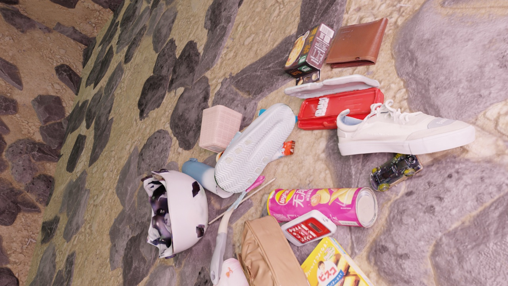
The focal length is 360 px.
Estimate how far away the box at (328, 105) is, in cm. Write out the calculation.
Edges: (298, 112), (384, 96)
Real span across the line of sight: about 18.0 cm
Span in pixels = sqrt((384 - 298)^2 + (112 - 96)^2) = 87 px
Depth = focal length * real span / span in pixels = 360 * 18.0 / 87 = 74.5 cm
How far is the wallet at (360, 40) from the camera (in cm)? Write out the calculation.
Edges: (325, 62), (387, 18)
Real span across the line of sight: about 16.6 cm
Span in pixels = sqrt((387 - 325)^2 + (62 - 18)^2) = 76 px
Depth = focal length * real span / span in pixels = 360 * 16.6 / 76 = 78.6 cm
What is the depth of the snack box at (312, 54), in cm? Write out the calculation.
Edges: (321, 23), (298, 78)
Real span across the line of sight: about 14.2 cm
Span in pixels = sqrt((321 - 298)^2 + (78 - 23)^2) = 60 px
Depth = focal length * real span / span in pixels = 360 * 14.2 / 60 = 85.2 cm
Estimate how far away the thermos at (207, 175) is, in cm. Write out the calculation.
Edges: (186, 161), (231, 195)
Real span across the line of sight: about 15.9 cm
Span in pixels = sqrt((231 - 186)^2 + (195 - 161)^2) = 56 px
Depth = focal length * real span / span in pixels = 360 * 15.9 / 56 = 102.2 cm
